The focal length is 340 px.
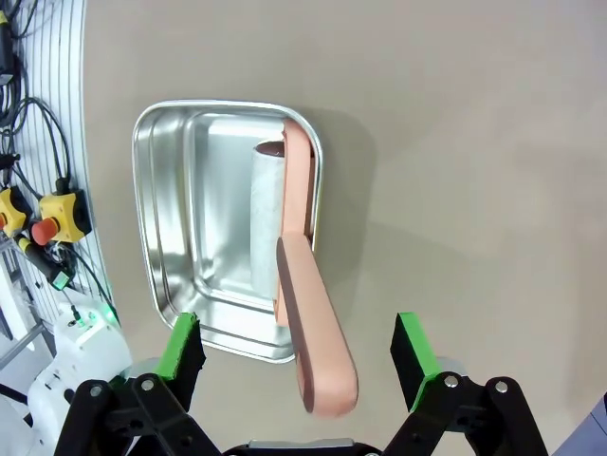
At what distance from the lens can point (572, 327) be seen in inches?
9.42

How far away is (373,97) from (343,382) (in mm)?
178

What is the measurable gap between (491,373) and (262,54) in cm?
34.0

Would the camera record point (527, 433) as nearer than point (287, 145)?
Yes

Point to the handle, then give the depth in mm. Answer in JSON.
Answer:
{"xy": [313, 332], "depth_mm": 129}

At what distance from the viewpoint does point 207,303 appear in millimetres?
298

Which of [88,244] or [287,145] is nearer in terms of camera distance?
[287,145]

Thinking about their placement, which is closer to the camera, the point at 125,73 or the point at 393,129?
the point at 393,129

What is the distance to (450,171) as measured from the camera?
0.220m

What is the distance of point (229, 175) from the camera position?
25.9cm

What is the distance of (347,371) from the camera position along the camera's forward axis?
4.45 inches

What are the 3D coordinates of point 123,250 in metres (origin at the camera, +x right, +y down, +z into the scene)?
(-0.188, 0.017, 0.325)

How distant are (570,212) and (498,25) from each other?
145 millimetres

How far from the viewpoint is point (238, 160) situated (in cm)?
25.3

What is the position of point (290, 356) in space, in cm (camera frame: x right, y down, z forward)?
(-1.0, 9.1, 24.6)

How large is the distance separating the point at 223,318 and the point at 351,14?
10.11 inches

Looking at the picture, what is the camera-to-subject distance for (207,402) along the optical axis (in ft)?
1.316

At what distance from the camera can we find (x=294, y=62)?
8.48 inches
